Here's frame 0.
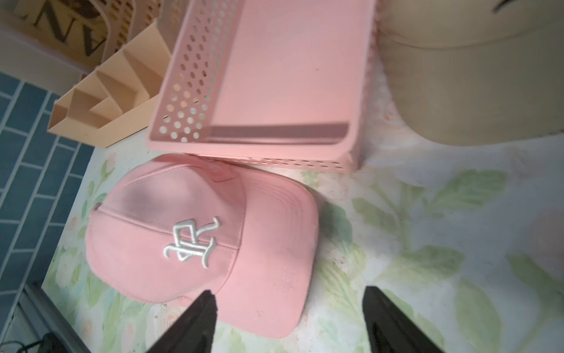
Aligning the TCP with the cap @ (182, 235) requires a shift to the left.
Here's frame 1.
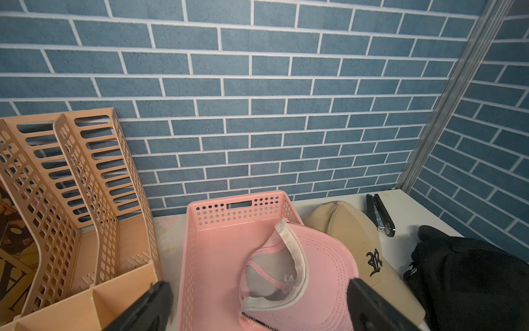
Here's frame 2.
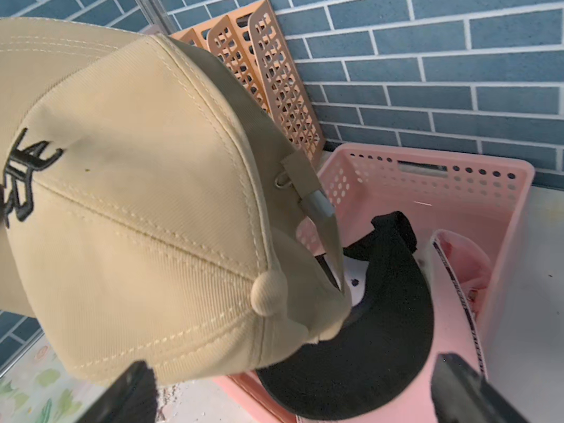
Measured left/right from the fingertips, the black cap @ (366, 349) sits 2.7 inches right.
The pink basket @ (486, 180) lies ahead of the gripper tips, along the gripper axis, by 12.7 inches.
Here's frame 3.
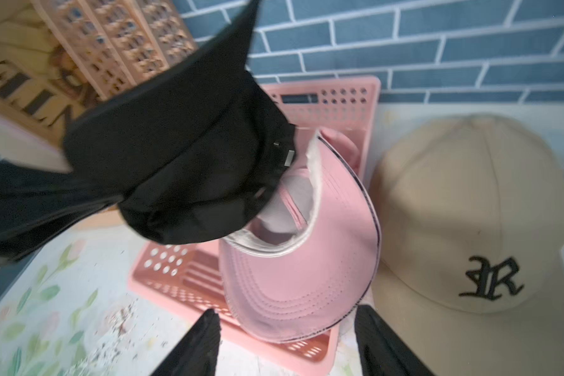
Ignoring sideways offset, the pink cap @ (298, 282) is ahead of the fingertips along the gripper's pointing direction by 3.3 inches.
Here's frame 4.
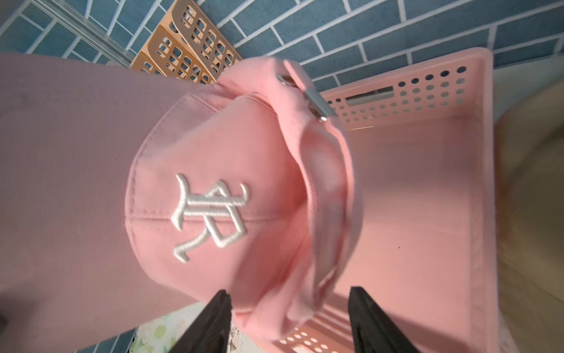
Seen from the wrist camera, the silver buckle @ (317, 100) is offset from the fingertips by 0.6 inches right.
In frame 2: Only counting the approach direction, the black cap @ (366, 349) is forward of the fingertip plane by 6.0 inches.
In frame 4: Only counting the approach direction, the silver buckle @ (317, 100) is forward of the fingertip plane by 1.8 inches.
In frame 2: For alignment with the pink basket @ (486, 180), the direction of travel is right.
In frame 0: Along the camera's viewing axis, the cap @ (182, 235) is 7.0 inches out.
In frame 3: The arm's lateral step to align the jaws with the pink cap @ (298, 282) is 0.6 inches right.
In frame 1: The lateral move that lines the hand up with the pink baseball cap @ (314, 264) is 3.8 inches right.
